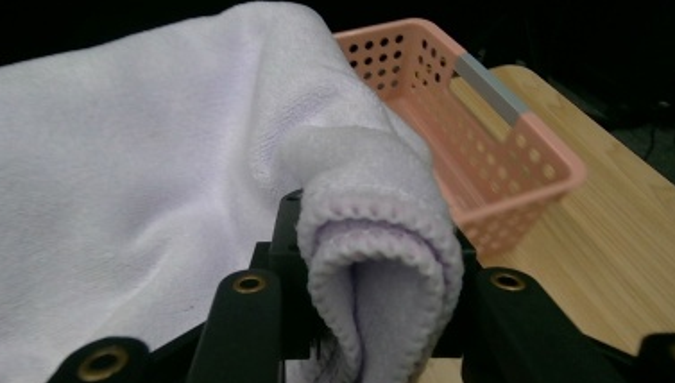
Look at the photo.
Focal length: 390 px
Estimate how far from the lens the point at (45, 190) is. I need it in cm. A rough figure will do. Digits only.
13
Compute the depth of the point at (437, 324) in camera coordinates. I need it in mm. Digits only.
69
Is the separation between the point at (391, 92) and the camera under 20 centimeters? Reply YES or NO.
NO.
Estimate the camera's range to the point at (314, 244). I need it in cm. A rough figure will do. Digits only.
7
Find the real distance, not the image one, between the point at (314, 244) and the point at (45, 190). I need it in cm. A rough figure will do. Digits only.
12
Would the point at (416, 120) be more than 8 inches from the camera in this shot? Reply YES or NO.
YES.
